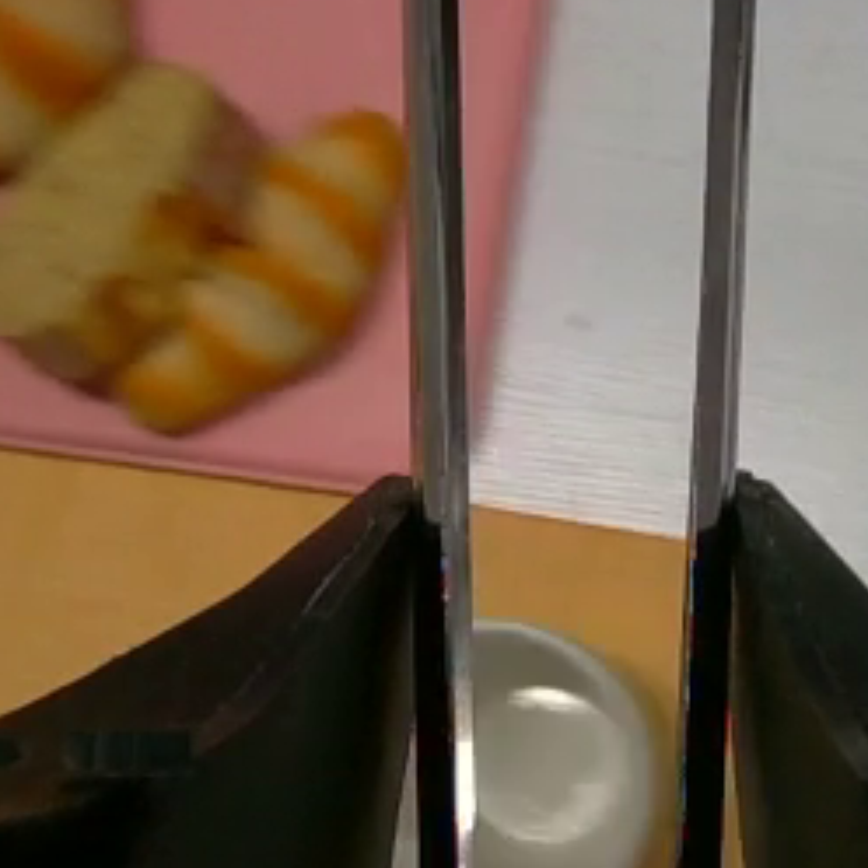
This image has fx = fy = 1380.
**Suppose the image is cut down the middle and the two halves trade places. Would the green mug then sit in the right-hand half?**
no

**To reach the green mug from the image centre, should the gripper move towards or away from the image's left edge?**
away from

